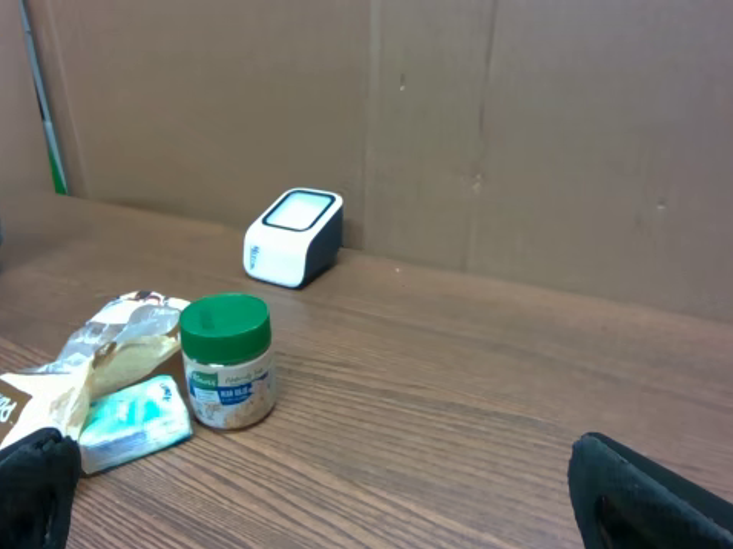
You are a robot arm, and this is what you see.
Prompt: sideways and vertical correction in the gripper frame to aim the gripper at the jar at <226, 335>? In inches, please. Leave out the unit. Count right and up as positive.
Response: -2.9, -4.3

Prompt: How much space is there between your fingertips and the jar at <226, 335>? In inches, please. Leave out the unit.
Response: 10.1

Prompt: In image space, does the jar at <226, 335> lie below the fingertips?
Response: no

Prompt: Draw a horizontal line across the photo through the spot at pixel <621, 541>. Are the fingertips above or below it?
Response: above

